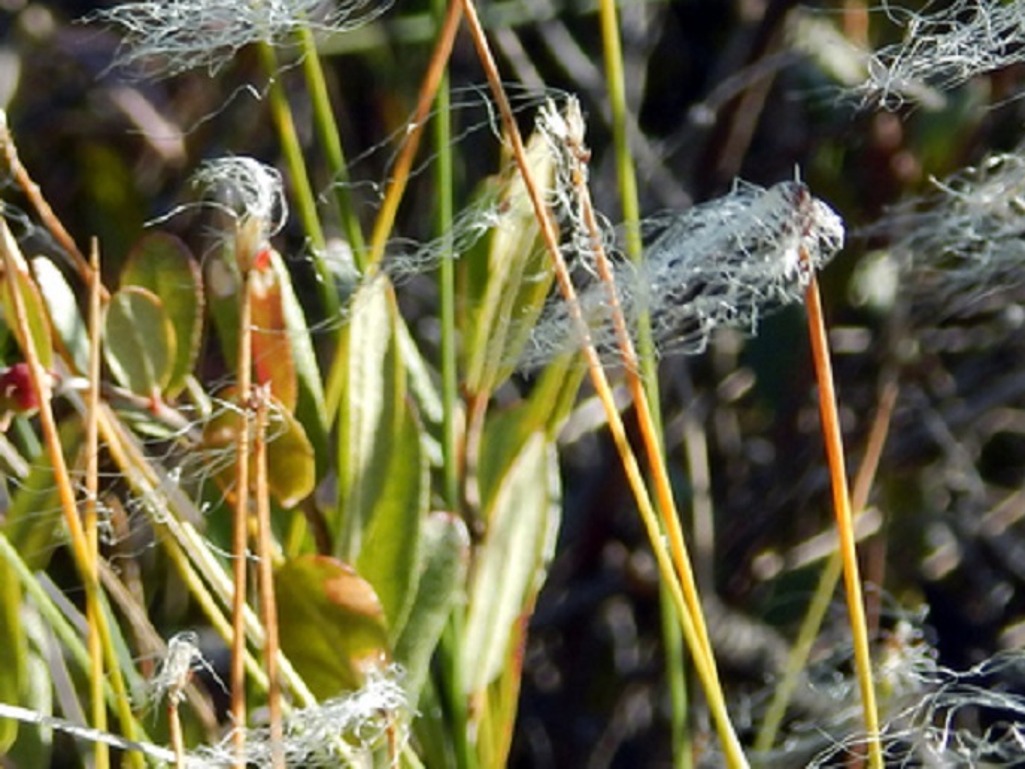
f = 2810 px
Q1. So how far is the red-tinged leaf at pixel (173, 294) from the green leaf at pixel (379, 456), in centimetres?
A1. 2.0 centimetres

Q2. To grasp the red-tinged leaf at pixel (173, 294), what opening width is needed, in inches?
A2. 0.2 inches

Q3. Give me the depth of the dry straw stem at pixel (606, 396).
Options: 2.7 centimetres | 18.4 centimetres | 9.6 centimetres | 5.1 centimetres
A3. 18.4 centimetres

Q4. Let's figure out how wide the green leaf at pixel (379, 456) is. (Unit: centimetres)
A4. 0.6 centimetres

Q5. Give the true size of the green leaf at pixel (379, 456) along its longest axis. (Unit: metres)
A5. 0.025 metres

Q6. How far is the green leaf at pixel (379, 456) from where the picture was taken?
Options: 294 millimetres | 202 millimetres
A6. 202 millimetres

